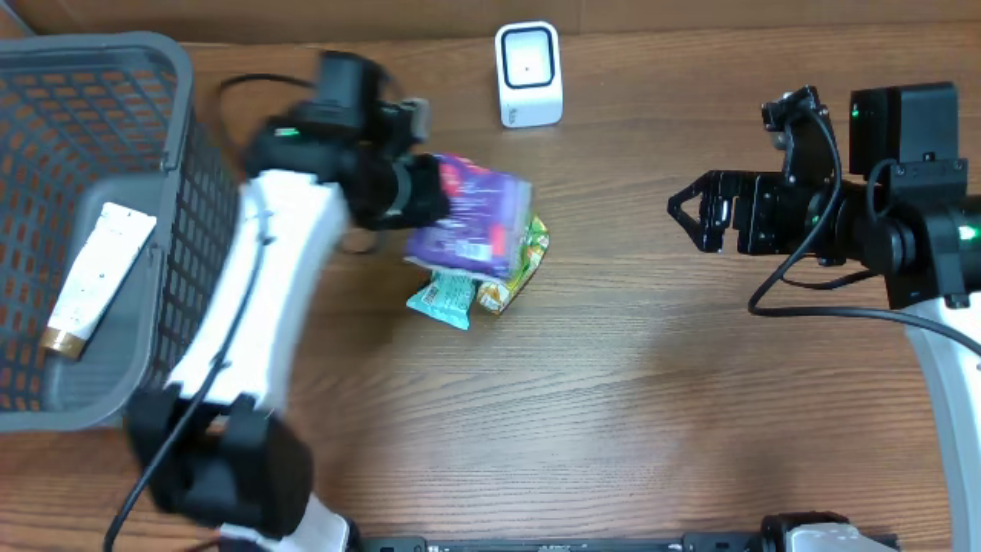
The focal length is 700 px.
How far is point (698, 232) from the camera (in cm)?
58.2
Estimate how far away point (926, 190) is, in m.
0.457
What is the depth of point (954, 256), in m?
0.403
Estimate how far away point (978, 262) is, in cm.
40.1
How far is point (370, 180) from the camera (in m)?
0.617
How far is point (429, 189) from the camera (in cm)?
67.0
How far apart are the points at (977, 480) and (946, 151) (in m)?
0.205
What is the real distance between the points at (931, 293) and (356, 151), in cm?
39.8
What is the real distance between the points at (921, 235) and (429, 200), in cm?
40.8
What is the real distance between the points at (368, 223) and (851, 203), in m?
0.428
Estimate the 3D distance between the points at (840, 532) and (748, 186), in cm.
33.6
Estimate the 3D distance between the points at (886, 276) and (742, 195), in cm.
14.6
